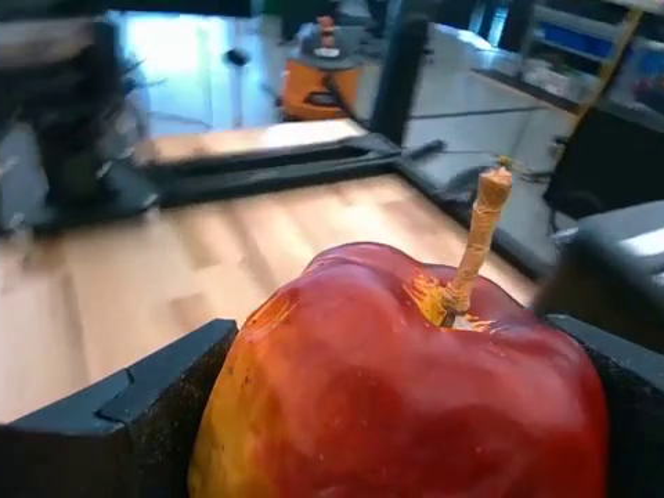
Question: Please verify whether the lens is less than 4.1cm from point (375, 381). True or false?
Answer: false

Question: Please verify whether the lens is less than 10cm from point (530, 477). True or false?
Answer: true

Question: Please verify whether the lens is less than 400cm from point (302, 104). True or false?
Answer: true

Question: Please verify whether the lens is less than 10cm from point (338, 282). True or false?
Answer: true

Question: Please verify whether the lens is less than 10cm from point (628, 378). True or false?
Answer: true

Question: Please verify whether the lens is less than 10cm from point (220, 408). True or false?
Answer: true

